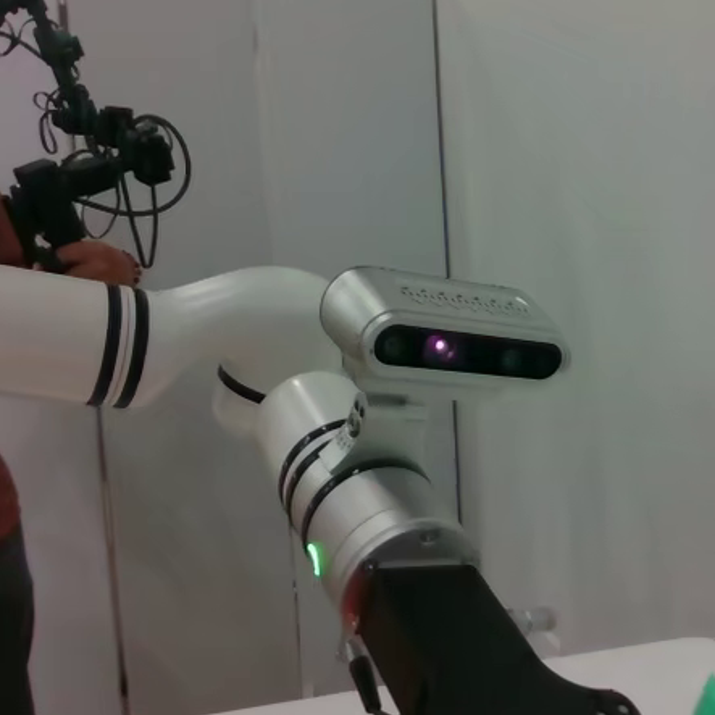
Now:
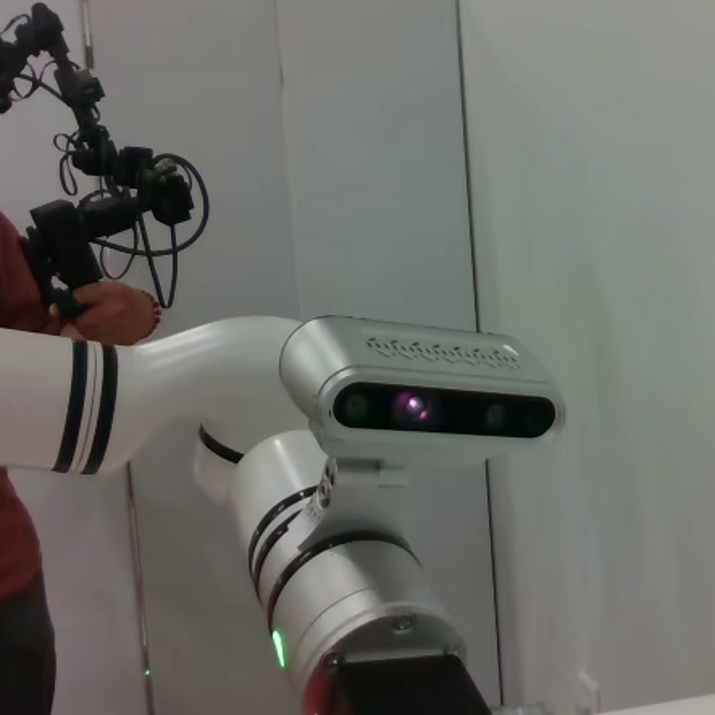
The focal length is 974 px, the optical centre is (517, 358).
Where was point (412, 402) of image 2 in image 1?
[439, 344]
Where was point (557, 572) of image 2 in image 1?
[526, 533]
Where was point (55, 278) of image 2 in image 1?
[39, 237]
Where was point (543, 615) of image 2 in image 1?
[511, 575]
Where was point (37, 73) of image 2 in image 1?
[16, 31]
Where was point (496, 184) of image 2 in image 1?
[472, 155]
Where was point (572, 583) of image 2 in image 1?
[540, 544]
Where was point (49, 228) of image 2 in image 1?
[32, 187]
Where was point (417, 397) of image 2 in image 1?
[443, 340]
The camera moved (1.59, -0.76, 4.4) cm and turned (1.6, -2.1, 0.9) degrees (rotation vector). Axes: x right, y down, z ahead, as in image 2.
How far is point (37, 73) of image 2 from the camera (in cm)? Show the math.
Same point in image 1: (16, 31)
Lens distortion: small
With the camera's turn undone = (16, 31) rotated by (-1.6, 2.1, -0.9) degrees = (60, 74)
Disparity in x = 60 - 37 = 23 px
Pixels from centre = 60 - 517 = -457 px
Depth = (focal length * move right - pixels from centre * move ahead) / disparity = (974 * 1.59 - (-457) * 4.4) / 23 = (1548.66 - (-2010.8)) / 23 = 3559.46 / 23 = 154.8 cm
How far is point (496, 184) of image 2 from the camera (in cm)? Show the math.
Same point in image 1: (472, 155)
Lens distortion: small
With the camera's turn undone = (472, 155) rotated by (-1.6, 2.1, -0.9) degrees = (505, 184)
Disparity in x = 505 - 496 = 9 px, too small to triangulate
Depth by eye ~ 187.3 cm
